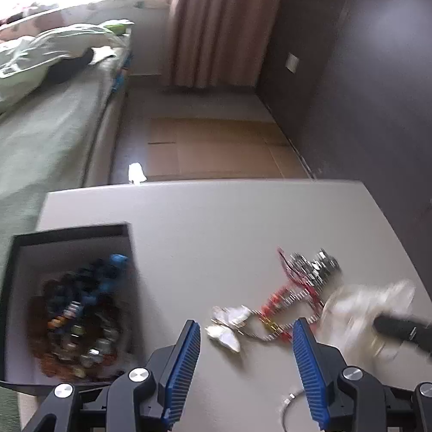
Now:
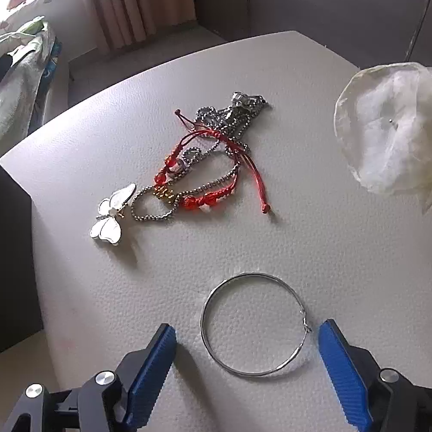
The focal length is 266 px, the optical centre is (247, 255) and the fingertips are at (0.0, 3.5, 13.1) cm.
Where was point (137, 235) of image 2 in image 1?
[245, 346]
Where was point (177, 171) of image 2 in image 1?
[279, 308]
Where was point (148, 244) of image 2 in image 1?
[252, 355]
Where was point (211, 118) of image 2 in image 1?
[303, 268]
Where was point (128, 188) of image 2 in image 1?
[242, 310]
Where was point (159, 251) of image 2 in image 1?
[260, 362]
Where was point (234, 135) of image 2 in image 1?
[317, 290]
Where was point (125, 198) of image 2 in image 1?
[243, 319]
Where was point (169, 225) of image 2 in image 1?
[269, 346]
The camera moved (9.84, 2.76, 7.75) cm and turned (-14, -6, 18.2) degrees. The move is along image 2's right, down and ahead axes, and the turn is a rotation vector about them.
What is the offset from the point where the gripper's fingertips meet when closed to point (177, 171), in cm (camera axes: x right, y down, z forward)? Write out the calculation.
Match in image 1: (279, 308)
Lens distortion: small
Without the rotation = (279, 308) rotated by (14, 6, -18.2) degrees = (312, 227)
Disparity in x = 312 - 177 = 135 px
Pixels from centre = 312 - 247 = 65 px
Depth = (focal length * move right - pixels from centre * move ahead) / disparity = (266 * 9.84 - 65 * 7.75) / 135 = (2617.44 - 503.75) / 135 = 2113.69 / 135 = 15.7 cm
Right of the camera ~ -4.4 cm
Down from the camera ~ -5.3 cm
Offset = (right, down, depth) - fingertips = (-4.4, -5.3, 15.7) - (0.0, 3.5, 13.1) = (-4.4, -8.8, 2.6) cm
Would the fingertips close on that exact spot? no
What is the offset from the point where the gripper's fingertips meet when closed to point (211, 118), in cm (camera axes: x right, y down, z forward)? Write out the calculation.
Match in image 1: (303, 268)
Lens distortion: large, but it has little effect on this depth
Without the rotation = (303, 268) rotated by (14, 6, -18.2) degrees = (325, 179)
Disparity in x = 325 - 211 = 114 px
Pixels from centre = 325 - 247 = 78 px
Depth = (focal length * move right - pixels from centre * move ahead) / disparity = (266 * 9.84 - 78 * 7.75) / 114 = (2617.44 - 604.5) / 114 = 2012.94 / 114 = 17.7 cm
Right of the camera ~ -2.7 cm
Down from the camera ~ -10.2 cm
Offset = (right, down, depth) - fingertips = (-2.7, -10.2, 17.7) - (0.0, 3.5, 13.1) = (-2.7, -13.7, 4.6) cm
Would the fingertips close on that exact spot? no
